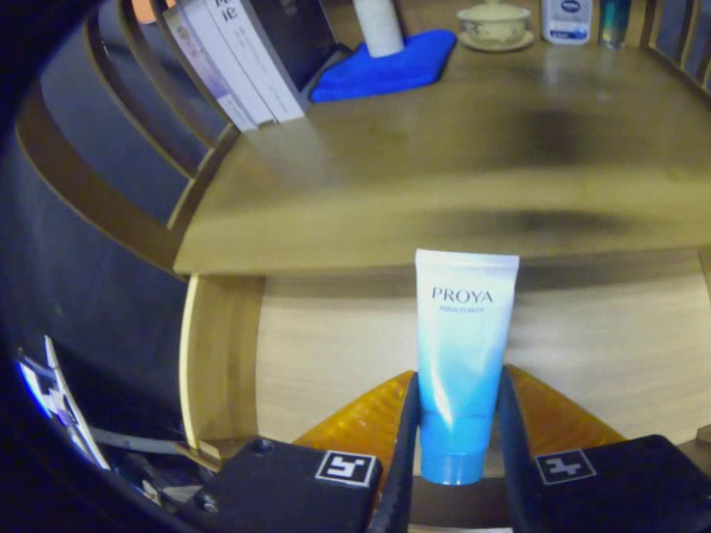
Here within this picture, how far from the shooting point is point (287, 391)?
0.312 meters

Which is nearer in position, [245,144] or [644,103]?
[644,103]

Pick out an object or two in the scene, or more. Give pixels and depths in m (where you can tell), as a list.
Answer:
- open pale-wood drawer (613, 352): 0.194 m
- white bottle (567, 12)
- white-to-blue plastic tube (460, 361): 0.117 m
- wooden table (474, 176): 0.185 m

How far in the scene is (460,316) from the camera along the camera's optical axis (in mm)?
116

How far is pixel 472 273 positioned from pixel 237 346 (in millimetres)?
286

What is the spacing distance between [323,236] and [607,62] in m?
0.361

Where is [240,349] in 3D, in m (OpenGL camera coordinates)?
(-0.134, -0.102, -0.320)

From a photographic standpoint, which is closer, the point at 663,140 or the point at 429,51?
the point at 663,140

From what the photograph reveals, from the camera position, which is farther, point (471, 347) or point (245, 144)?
point (245, 144)

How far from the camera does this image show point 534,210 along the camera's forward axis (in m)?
0.158

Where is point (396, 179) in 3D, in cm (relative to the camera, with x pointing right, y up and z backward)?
(2.6, 6.8, -20.9)

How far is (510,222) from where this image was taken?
16.2 cm

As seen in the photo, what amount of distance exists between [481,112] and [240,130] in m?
0.279

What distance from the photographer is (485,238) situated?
6.46 inches

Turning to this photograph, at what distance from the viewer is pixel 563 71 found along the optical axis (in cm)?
20.2

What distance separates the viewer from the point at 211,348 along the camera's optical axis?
11.06 inches

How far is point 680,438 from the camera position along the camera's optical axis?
119 mm

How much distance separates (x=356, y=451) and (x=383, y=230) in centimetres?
14.6
